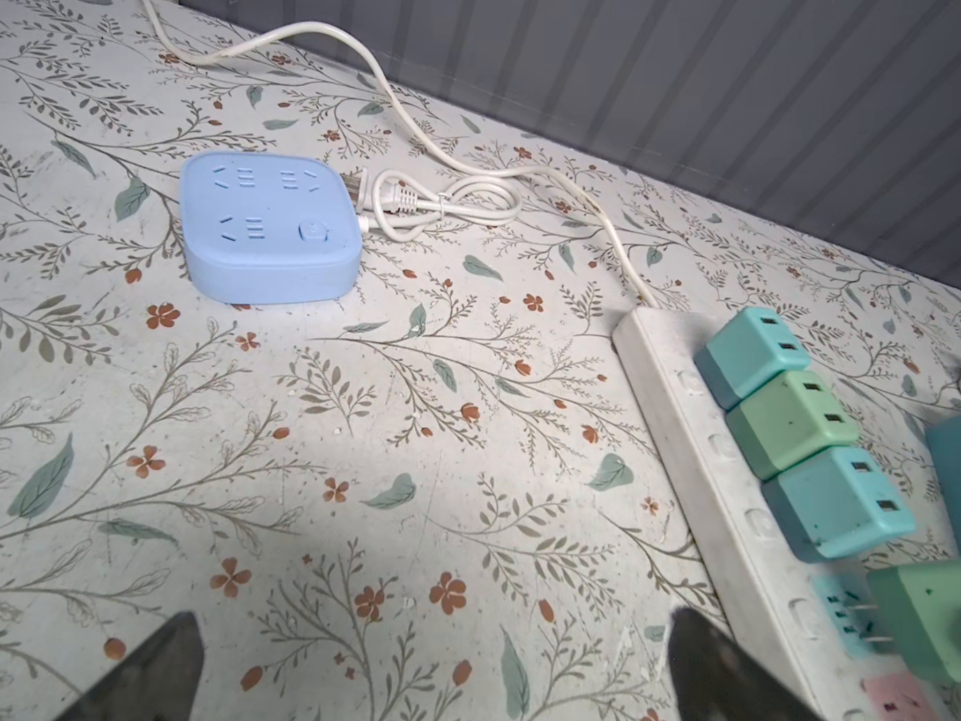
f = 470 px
How far must the arm move sideways so the gripper is aligned with the teal socket at 835,604? Answer: Just about 7.9in to the right.
How far must the arm move sideways so the gripper is aligned with the green plug at 952,609? Answer: Just about 8.3in to the right.
Teleop check — nudging the hand 4in forward, would it still be short of the green plug at 952,609? Answer: no
How far is the teal socket at 835,604 from me, looking through this camera? Answer: Around 9.1in.
